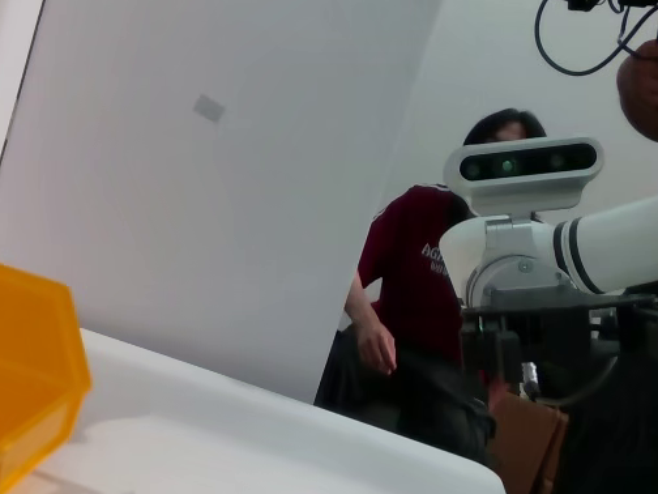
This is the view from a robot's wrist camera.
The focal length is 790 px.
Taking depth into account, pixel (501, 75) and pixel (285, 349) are 2.0 m apart.
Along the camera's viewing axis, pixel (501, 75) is 2.7 m out.
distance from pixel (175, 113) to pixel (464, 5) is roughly 2.0 m
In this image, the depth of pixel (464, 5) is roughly 2.6 m.
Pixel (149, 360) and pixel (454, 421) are 1.2 m apart.
